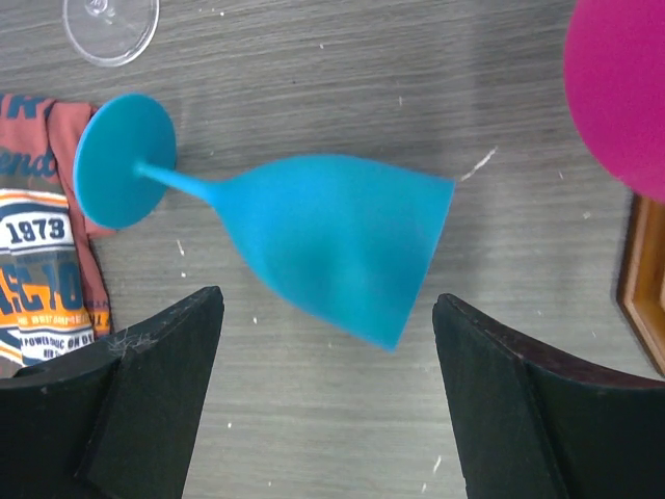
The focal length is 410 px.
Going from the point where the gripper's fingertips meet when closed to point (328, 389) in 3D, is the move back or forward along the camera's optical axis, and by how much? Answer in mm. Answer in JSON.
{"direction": "forward", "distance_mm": 97}

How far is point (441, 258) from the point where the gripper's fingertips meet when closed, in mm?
101

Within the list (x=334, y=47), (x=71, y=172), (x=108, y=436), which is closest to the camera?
(x=108, y=436)

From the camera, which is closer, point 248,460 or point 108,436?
point 108,436

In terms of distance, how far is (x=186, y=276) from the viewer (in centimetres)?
26.0

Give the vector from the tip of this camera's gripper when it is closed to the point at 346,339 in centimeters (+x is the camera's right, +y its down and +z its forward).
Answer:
(1.0, 3.5, 9.3)

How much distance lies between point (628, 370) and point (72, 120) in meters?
0.353

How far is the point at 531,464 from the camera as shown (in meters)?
0.077

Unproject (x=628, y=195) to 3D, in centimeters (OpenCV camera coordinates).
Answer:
(15.2, -2.9, 20.7)

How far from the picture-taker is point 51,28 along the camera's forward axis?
26.5cm

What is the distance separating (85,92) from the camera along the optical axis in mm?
264

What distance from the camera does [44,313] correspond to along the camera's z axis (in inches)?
10.08

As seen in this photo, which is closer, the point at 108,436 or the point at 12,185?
the point at 108,436

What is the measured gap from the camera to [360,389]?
0.798 feet

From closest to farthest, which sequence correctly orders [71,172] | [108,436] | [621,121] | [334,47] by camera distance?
1. [108,436]
2. [621,121]
3. [334,47]
4. [71,172]

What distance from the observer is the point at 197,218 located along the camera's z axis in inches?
10.05

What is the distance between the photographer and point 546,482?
7.4 centimetres

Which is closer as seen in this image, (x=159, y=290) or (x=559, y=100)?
(x=559, y=100)

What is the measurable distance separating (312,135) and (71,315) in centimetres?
18.4

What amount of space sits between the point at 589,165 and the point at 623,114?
13.4 centimetres

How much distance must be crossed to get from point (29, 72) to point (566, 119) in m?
0.336

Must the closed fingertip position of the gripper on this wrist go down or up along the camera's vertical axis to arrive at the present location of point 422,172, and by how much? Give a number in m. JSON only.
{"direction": "up", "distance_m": 0.061}

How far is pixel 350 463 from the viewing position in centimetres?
24.8

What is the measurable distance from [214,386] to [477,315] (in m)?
0.200

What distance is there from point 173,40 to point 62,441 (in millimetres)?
253

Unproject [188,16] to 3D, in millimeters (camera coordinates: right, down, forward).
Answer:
(-88, -144, 246)

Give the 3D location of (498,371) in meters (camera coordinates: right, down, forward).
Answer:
(0.038, 0.027, 0.092)
